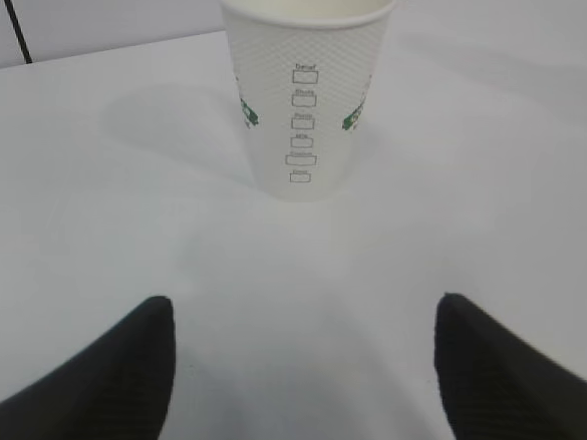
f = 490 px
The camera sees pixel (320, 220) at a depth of 28.3 cm.
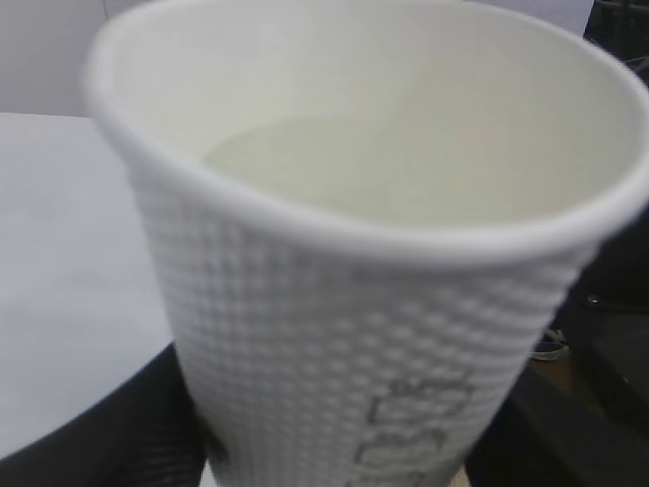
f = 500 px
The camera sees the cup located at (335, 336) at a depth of 6.3 cm.
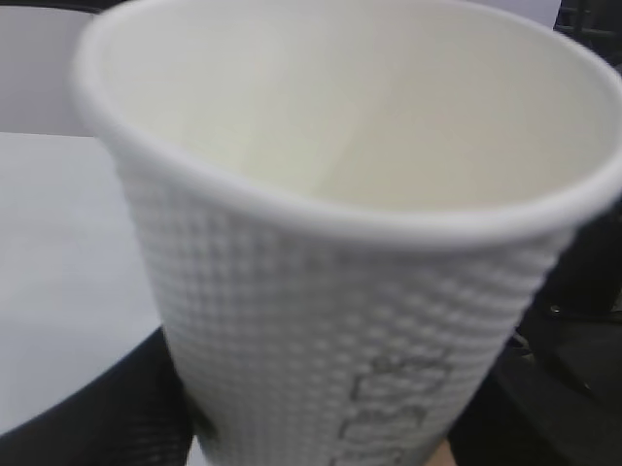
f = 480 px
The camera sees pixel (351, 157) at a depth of 12.7 cm.
